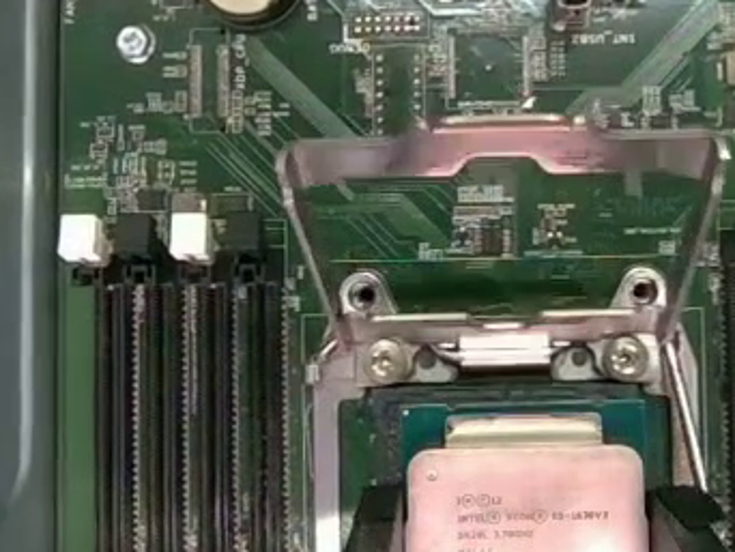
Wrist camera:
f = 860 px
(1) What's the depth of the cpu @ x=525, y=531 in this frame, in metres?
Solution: Approximately 0.156 m.
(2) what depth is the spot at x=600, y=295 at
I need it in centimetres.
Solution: Around 16.7 cm.
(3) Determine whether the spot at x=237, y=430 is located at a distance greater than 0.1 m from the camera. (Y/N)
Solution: Y.
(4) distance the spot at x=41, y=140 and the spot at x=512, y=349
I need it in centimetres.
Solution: Approximately 10.3 cm.
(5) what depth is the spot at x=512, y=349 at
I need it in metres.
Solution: Around 0.165 m.
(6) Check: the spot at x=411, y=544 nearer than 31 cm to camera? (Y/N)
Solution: Y.
